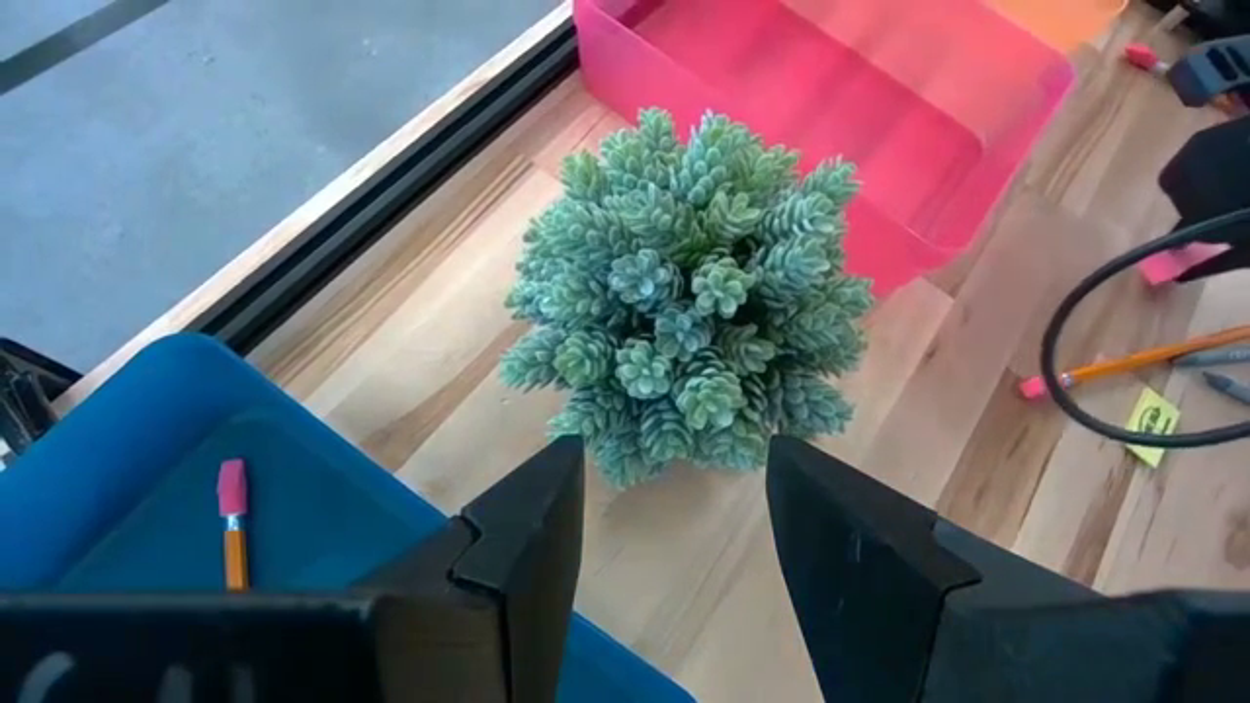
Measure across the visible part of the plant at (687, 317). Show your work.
True size ≈ 12.1 cm
Edge pixels: (674, 459), (706, 115)
Size in the image = √((706 − 674)² + (459 − 115)²) = 345 px
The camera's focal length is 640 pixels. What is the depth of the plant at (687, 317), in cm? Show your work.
Depth = focal length × true size / size in the image = 640 × 12.1 / 345 = 22.4 cm
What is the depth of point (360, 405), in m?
0.304
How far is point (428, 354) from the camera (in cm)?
31.8
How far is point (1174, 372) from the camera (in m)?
0.381
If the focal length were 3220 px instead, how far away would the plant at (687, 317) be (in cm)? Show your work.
Depth = focal length × true size / size in the image = 3220 × 12.1 / 345 = 112.9 cm
